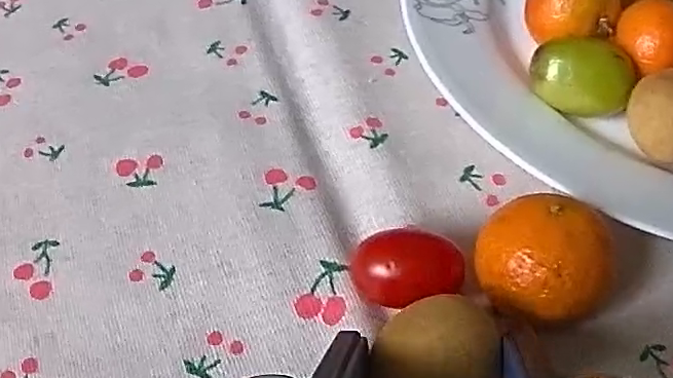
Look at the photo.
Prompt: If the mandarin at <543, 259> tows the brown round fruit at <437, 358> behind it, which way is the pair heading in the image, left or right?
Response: right

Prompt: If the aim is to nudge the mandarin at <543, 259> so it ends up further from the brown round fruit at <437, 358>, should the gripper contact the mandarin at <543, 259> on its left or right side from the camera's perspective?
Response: left

